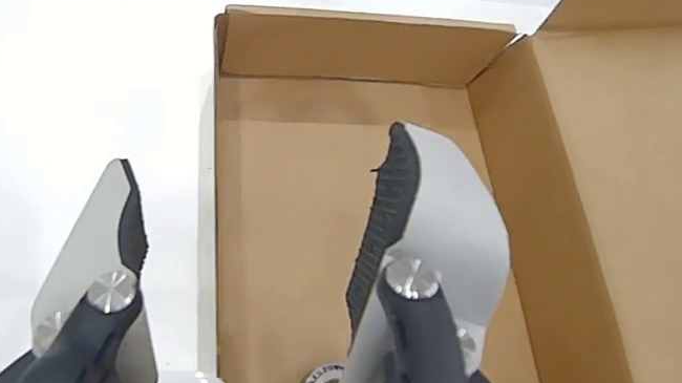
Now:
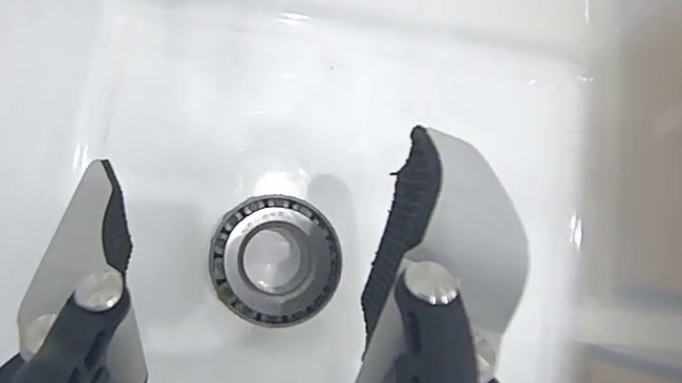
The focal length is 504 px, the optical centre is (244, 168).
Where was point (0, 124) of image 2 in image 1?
out of view
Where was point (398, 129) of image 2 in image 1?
out of view
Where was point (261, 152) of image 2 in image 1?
out of view
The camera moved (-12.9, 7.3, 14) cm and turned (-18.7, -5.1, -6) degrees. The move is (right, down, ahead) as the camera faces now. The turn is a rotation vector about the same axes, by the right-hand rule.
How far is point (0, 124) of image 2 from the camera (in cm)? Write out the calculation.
In image 1: out of view, so can't triangulate
Depth ≈ 15.7 cm
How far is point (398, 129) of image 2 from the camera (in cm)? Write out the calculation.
In image 1: out of view, so can't triangulate
Depth ≈ 16.4 cm
